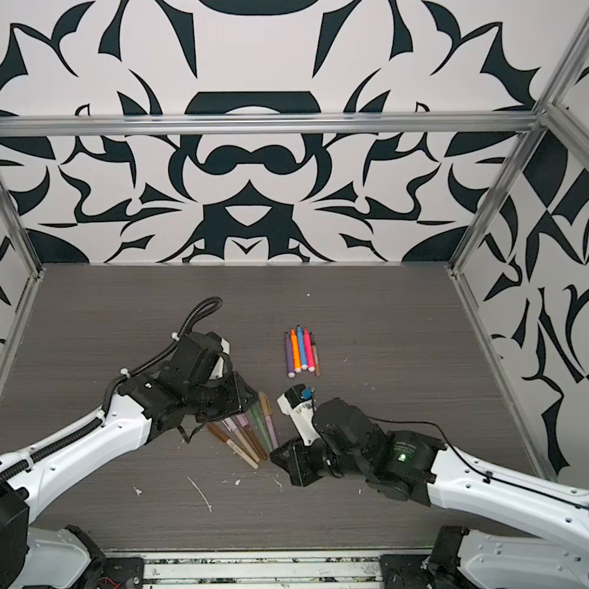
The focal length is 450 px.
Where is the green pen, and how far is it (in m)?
(319, 341), 1.072 m
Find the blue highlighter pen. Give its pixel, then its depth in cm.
(303, 363), 101.9 cm
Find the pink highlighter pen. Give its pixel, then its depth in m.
(310, 366), 1.018 m
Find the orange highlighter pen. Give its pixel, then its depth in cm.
(296, 357), 102.9 cm
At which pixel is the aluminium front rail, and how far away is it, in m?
(169, 581), 0.764 m
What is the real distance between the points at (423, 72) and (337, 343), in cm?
59.5
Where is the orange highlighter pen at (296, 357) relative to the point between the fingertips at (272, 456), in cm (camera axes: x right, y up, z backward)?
8.0, 14.4, -25.5
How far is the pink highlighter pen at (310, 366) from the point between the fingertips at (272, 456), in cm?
29.5
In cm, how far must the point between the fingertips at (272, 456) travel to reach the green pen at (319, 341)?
37.5
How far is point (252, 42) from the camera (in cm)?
84.2
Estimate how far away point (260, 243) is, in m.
1.23
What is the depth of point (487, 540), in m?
0.63
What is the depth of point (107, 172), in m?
1.05
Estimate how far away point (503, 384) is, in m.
1.05
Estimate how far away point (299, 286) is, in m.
1.26
